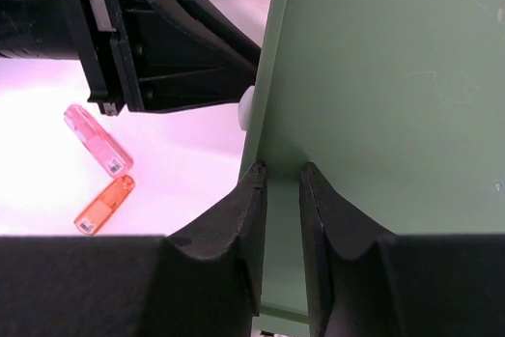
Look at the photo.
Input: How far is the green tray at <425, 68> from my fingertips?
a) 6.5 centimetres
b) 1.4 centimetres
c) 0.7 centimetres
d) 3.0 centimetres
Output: a
